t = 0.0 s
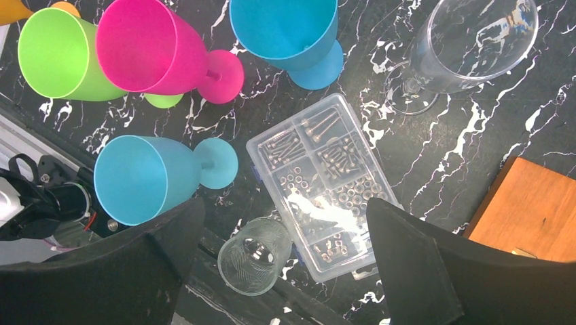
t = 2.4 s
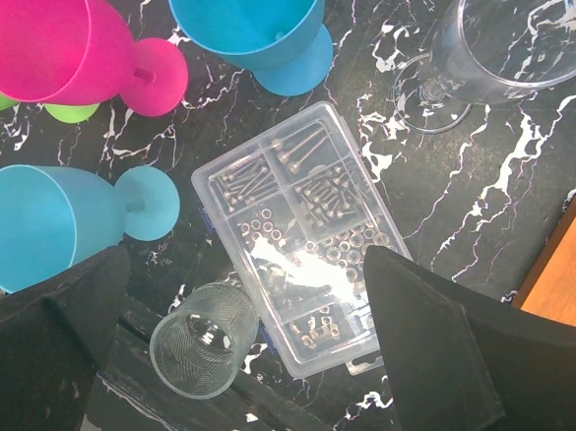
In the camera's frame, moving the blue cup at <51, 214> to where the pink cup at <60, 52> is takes 0.8 centimetres to the right, 12.2 centimetres up and 0.5 centimetres back.
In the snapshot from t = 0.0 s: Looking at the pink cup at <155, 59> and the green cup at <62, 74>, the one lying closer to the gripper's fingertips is the pink cup.
